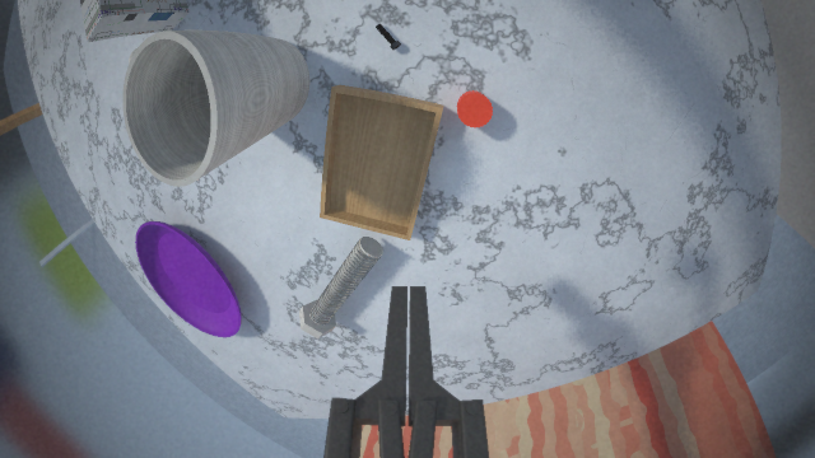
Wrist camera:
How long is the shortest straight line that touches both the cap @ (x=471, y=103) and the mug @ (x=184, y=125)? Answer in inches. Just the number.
4
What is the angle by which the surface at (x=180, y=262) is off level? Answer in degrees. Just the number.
0
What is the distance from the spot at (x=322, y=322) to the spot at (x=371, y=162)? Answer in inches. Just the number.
6
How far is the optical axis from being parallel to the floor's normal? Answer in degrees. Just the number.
32
